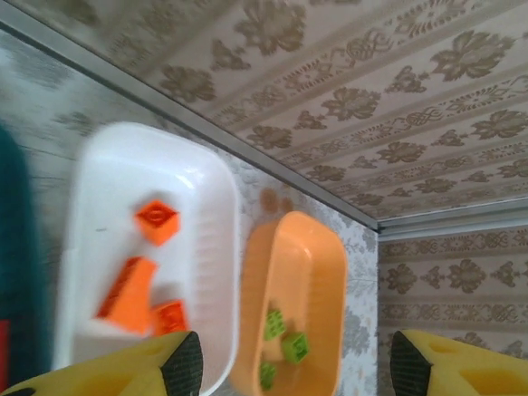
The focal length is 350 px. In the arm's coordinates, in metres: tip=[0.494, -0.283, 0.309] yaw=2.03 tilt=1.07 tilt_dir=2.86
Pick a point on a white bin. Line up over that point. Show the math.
White bin: at (215, 190)
Where the gripper would land: (23, 325)
Offset right in the picture ~ 0.169 m
Offset up in the picture ~ 0.145 m
Picture right, in the arm's axes = (cos(yaw), sin(yaw)) = (cos(2.03), sin(2.03)) = (-0.443, 0.896)
Picture up, in the arm's axes = (-sin(yaw), cos(yaw)) = (-0.896, -0.443)
Move = offset right * picture right + offset up * picture up = 0.169 * (-0.443, 0.896) + 0.145 * (-0.896, -0.443) = (-0.205, 0.087) m
New position = tip + move = (0.494, -0.283) + (-0.205, 0.087) = (0.289, -0.196) m
Distance to move = sqrt((-0.205)**2 + 0.087**2) = 0.223 m
Lined up already (within 0.02 m)? 0.223 >= 0.02, so no
